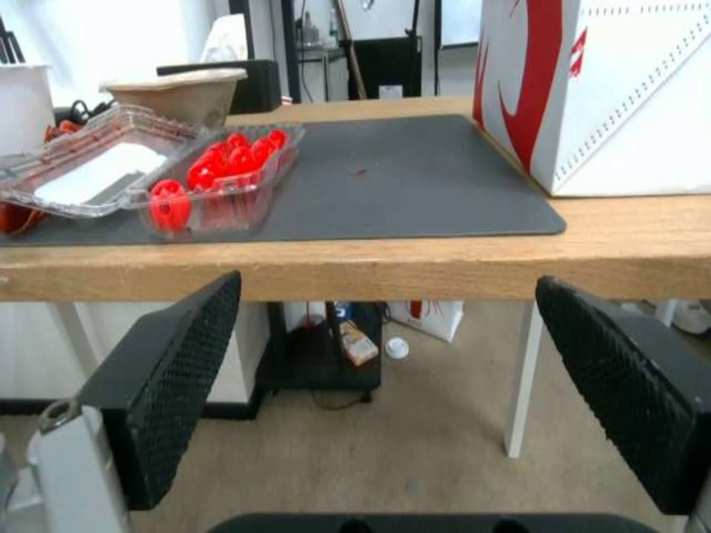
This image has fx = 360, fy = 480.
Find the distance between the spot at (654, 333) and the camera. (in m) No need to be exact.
About 0.08 m.

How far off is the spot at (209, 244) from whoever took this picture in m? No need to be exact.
About 0.26 m.

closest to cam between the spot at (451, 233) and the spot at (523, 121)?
The spot at (451, 233).

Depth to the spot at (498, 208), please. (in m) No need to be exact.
About 0.26 m.

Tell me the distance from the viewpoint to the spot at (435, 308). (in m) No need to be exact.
About 1.42 m.

